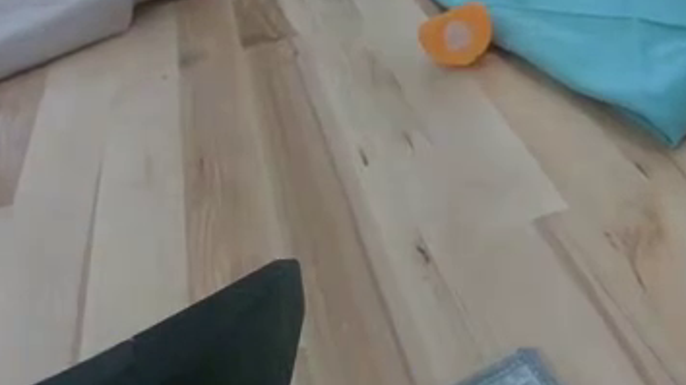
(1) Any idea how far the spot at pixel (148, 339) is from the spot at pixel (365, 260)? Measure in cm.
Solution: I get 20.7 centimetres.
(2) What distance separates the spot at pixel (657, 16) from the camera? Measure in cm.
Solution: About 38.0 centimetres.
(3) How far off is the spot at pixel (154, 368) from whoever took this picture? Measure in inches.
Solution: Looks like 2.8 inches.
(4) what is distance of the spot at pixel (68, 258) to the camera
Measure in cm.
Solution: About 32.1 centimetres.
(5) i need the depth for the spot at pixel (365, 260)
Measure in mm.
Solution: 284 millimetres or so.
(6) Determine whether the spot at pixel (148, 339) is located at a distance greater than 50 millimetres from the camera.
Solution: Yes
